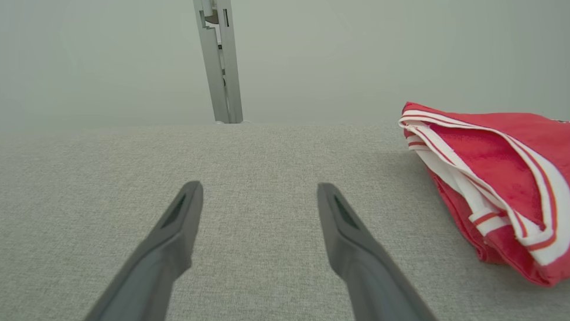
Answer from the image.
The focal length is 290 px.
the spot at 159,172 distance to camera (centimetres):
32
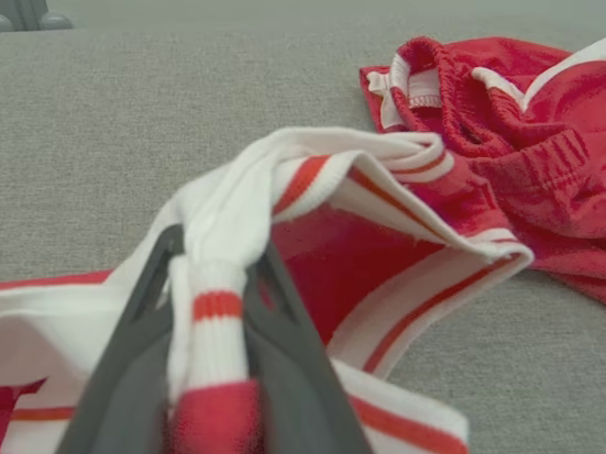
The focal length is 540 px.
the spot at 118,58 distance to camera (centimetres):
33
